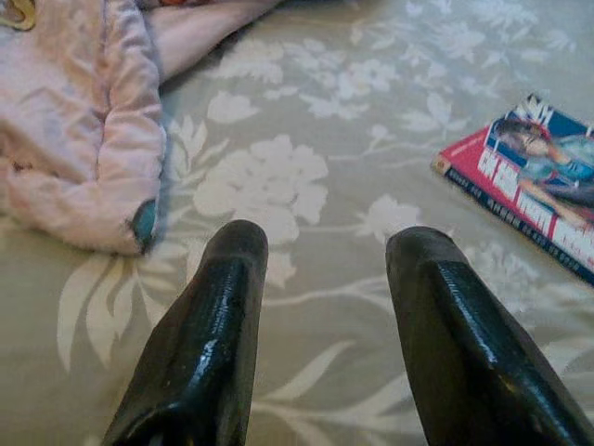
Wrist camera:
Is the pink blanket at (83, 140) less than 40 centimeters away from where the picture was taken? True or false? True
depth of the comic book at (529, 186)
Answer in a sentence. I'd estimate 30.8 centimeters.
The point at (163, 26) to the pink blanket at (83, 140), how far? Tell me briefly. 17.7 centimeters or so.
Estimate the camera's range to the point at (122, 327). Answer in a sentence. I'd say 23.9 centimeters.
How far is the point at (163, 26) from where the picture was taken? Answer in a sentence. That's 39.5 centimeters.
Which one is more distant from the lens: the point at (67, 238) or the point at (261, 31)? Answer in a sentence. The point at (261, 31) is more distant.
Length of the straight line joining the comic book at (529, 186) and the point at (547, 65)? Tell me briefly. Around 22.1 centimeters, point to point.
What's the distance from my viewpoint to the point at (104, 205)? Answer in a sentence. Its depth is about 26.2 centimeters.
